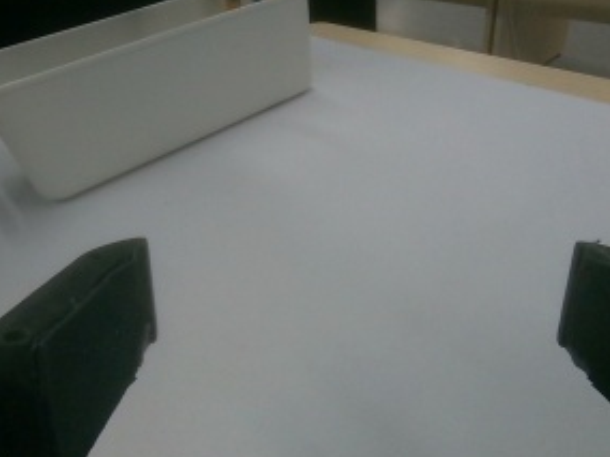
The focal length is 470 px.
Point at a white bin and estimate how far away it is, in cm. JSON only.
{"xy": [149, 89], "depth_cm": 35.6}
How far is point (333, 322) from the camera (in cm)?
24.1
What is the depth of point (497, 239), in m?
0.27
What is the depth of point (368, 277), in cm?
26.1
